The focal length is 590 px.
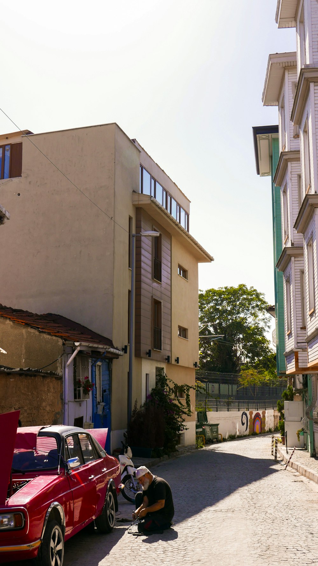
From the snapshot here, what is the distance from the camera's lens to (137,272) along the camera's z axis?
24.1m

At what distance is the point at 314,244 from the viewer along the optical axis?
49.2ft

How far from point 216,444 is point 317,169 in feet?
73.0

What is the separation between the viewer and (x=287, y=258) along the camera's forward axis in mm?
20422

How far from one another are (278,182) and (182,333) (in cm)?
1150

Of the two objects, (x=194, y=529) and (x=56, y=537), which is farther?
(x=194, y=529)

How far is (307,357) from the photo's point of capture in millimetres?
18938

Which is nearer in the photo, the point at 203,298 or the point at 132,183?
the point at 132,183

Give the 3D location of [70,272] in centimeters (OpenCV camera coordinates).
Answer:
(-336, -41, 2244)

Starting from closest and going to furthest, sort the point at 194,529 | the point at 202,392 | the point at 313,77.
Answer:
the point at 194,529, the point at 313,77, the point at 202,392

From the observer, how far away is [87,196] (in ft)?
74.0

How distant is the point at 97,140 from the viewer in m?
22.9

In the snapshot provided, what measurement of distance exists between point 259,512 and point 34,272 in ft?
48.7

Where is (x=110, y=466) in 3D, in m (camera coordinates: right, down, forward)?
(-0.74, 2.78, 9.00)

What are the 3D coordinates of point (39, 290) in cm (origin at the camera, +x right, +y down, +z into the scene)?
(-457, 29, 2277)

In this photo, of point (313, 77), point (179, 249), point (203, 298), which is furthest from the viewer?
point (203, 298)

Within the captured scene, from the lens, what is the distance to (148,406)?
74.7 feet

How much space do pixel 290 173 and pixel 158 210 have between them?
20.6ft

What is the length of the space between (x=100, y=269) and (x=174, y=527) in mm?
13879

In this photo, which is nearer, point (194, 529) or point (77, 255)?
point (194, 529)

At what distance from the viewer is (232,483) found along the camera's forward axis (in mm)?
14805

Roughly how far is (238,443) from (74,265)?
16642 millimetres

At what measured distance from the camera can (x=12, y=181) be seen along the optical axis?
23.8 metres
